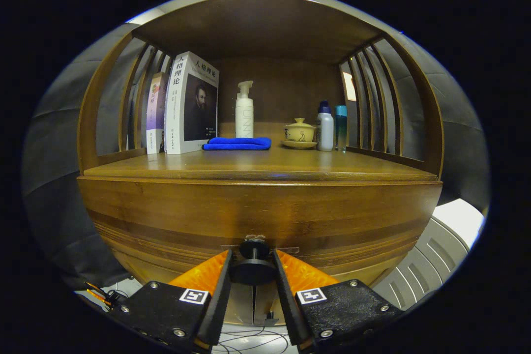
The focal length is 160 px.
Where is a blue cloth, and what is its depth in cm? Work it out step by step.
Pixel: (219, 143)
Edges: (205, 143), (271, 143)
Apparent span = 271 - 205 = 66 px
Physical span ≈ 14.3 cm
Distance = focal length · physical span / apparent span = 160 · 14.3 / 66 = 34.7 cm
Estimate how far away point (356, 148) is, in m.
0.361
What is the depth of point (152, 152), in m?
0.311
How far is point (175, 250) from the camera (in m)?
0.149
